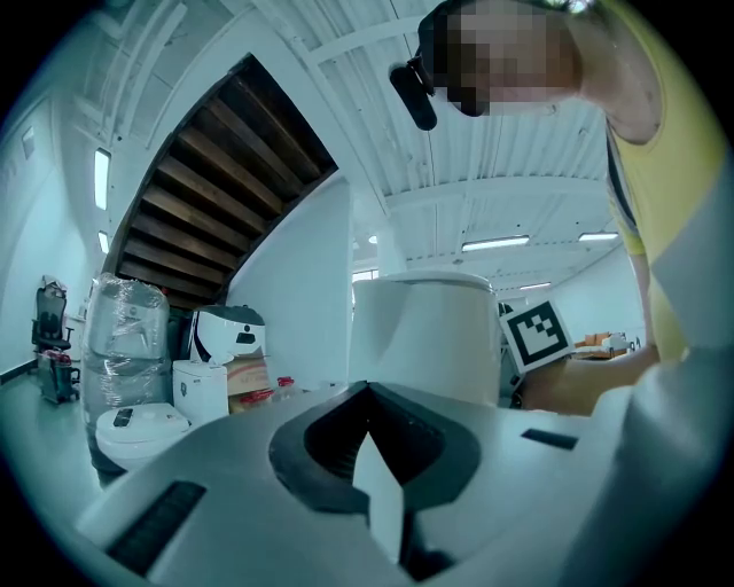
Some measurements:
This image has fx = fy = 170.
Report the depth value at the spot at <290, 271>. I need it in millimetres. The camera is 1588mm from the spot at <290, 271>.
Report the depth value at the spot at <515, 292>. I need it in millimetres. The camera is 4506mm from the spot at <515, 292>.
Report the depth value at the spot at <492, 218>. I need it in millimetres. The camera is 2366mm from the spot at <492, 218>.
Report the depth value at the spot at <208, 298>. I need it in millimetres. The camera is 1819mm from the spot at <208, 298>.
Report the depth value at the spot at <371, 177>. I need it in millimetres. The camera is 1572mm from the spot at <371, 177>.
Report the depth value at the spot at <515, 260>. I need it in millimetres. The camera is 3479mm from the spot at <515, 260>.
